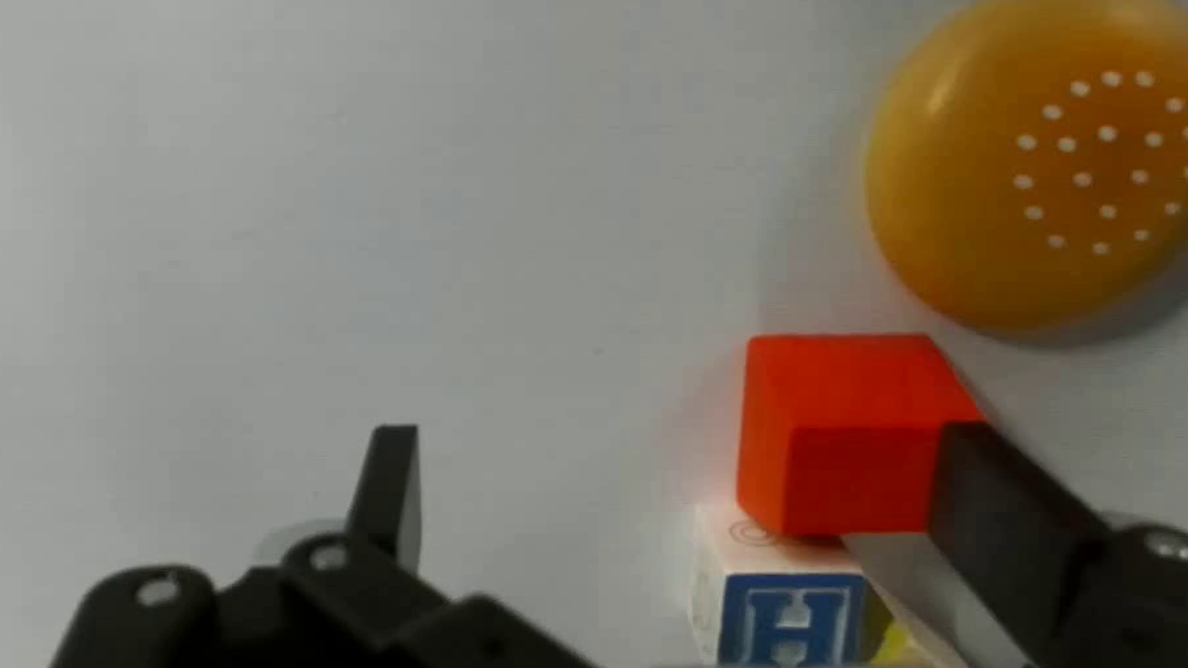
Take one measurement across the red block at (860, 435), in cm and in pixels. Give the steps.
Actual size ≈ 4.2 cm
Edge pixels: (860, 335), (860, 532)
Size in the image = 532 - 335 = 197 px
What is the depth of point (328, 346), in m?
0.207
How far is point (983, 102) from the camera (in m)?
0.176
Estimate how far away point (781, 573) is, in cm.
19.0
